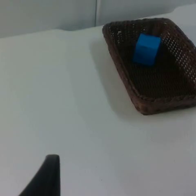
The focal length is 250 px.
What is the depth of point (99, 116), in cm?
52.8
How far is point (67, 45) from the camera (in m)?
0.711
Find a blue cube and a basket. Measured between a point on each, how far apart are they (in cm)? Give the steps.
Blue cube: pixel (147, 49), depth ≈ 57.8 cm
Basket: pixel (151, 82), depth ≈ 58.3 cm
Difference across the image ≈ 7.7 cm
Depth difference = 58.3 - 57.8 = 0.5 cm
Straight-line distance = sqrt(difference across the image^2 + depth difference^2) = sqrt(7.7^2 + 0.5^2) = 7.7 cm
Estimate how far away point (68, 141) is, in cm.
48.7
